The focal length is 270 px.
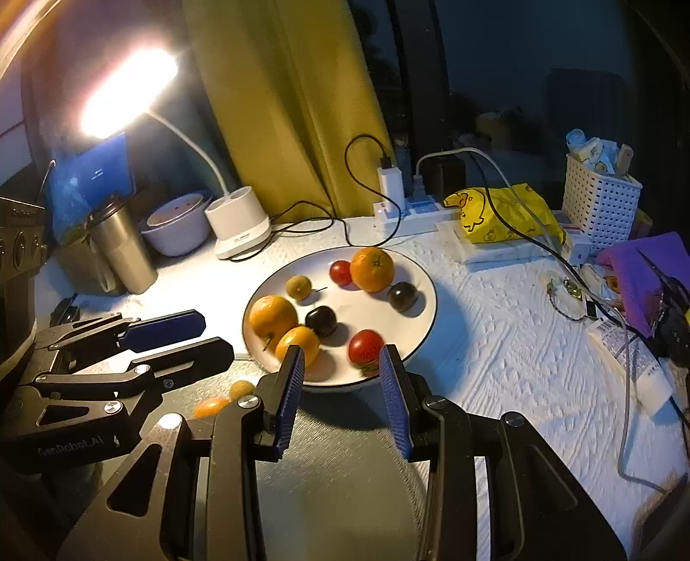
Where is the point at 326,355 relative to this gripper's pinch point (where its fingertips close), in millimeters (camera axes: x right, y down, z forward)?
(-14, 25, 90)

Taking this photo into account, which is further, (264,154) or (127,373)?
(264,154)

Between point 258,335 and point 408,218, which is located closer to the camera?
point 258,335

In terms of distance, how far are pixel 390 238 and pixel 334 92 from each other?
215 mm

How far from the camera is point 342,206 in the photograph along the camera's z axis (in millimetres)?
421

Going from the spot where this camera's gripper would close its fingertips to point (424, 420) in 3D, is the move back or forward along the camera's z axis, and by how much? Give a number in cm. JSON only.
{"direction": "back", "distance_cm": 5.6}

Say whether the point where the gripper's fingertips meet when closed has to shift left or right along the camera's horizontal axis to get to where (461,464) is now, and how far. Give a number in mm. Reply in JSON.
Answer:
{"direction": "right", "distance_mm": 29}

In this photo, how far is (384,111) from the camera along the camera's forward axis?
358mm

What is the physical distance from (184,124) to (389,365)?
1.418 ft

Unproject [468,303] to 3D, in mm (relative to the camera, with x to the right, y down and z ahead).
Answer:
(124, 21, 239)

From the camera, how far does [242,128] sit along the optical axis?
1.108 feet

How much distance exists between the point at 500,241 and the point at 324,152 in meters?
0.269

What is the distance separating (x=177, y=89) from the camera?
268 millimetres

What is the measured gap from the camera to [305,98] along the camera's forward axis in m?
0.300

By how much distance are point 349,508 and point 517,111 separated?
565 mm

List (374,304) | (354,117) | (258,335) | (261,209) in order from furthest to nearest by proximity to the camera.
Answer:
(261,209)
(354,117)
(374,304)
(258,335)

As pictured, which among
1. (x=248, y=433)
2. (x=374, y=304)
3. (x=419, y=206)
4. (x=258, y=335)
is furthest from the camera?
(x=419, y=206)

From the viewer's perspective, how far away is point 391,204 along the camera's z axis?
1.158ft

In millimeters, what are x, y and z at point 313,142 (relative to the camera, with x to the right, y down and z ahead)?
(-42, -208, 355)

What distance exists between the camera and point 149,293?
14.12 inches

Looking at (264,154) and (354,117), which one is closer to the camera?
(354,117)

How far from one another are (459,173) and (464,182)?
0.58 inches

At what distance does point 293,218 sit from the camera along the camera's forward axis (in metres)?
0.456

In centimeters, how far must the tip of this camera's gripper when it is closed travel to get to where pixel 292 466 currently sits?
10.1

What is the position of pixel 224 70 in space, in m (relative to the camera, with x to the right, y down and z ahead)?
(-0.164, -0.297, 0.259)

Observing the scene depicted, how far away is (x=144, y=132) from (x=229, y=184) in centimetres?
26.6

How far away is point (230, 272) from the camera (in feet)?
1.195
